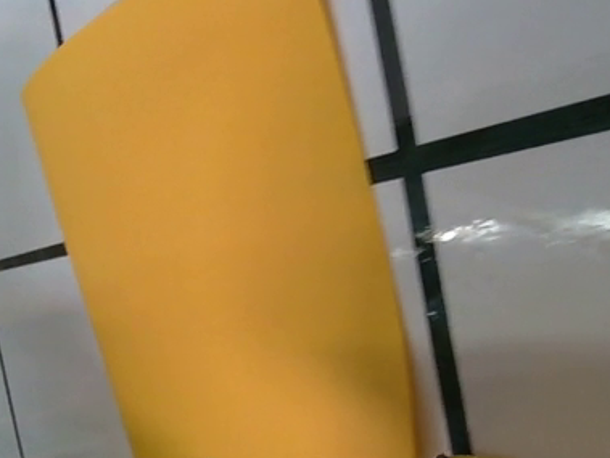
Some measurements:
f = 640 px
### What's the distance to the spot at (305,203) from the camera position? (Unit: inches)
4.2 in.

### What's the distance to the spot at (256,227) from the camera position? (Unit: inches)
4.6 in.

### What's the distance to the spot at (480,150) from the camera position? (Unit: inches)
3.3 in.

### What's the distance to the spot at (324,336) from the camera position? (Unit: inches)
4.3 in.

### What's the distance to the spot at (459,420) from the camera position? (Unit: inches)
3.6 in.

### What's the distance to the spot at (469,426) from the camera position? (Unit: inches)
3.6 in.

